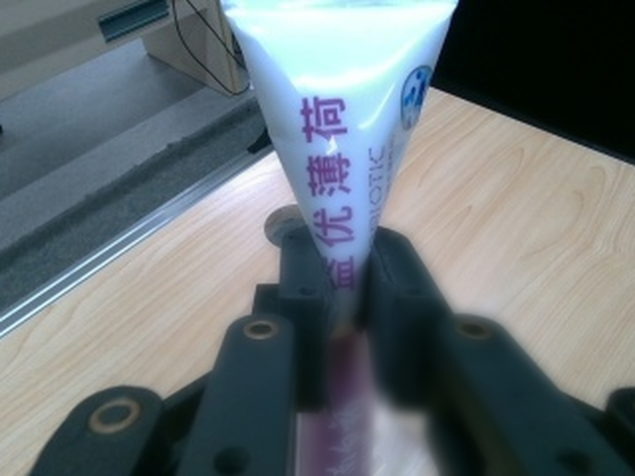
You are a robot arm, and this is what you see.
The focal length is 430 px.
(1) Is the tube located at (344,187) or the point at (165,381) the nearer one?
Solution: tube located at (344,187)
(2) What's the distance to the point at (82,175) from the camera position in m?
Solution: 1.326
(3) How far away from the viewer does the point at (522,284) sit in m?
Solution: 0.315
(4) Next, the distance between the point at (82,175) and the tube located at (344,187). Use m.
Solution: 1.465
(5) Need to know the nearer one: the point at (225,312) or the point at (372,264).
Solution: point at (372,264)
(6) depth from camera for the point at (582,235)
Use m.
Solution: 0.342
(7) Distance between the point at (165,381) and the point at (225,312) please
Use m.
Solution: 0.061
